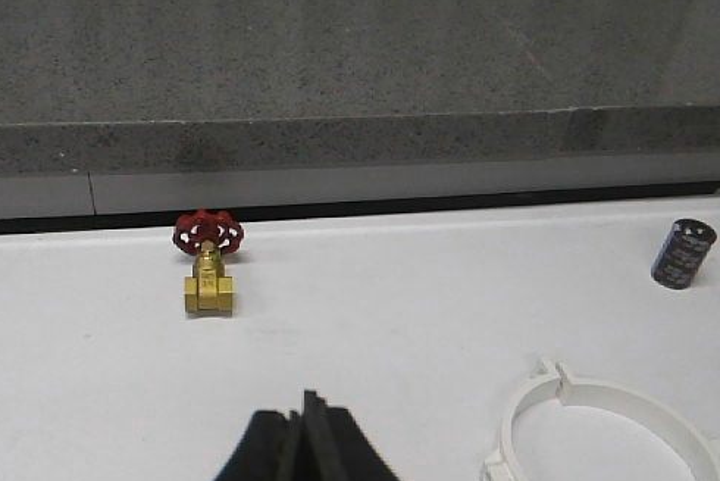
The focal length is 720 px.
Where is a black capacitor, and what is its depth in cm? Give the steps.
Location: (689, 239)
Opposite edges: (667, 285), (700, 221)
Apparent span = sqrt((700 - 667)^2 + (285 - 221)^2) = 72 px
Actual span: about 5.2 cm
Depth = focal length * actual span / apparent span = 720 * 5.2 / 72 = 52.0 cm
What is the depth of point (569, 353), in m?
0.497
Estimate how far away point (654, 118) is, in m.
0.565
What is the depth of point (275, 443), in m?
0.109
